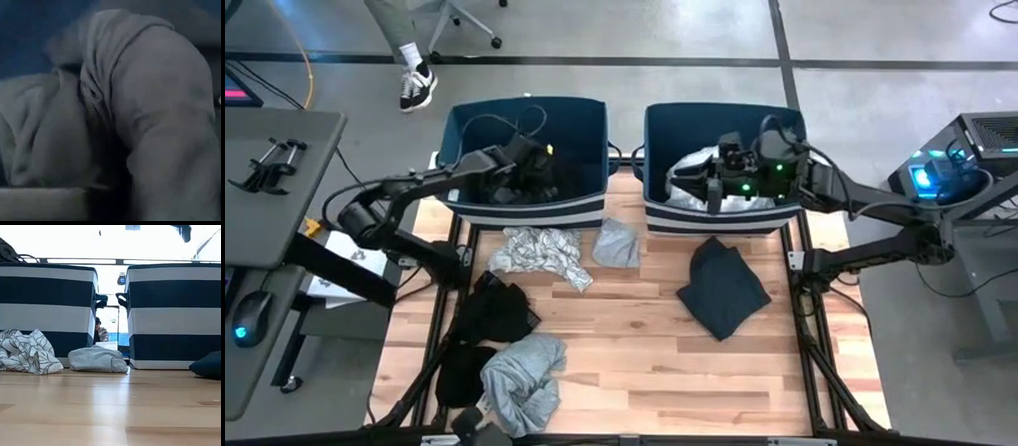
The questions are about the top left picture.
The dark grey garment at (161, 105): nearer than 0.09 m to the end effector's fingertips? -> yes
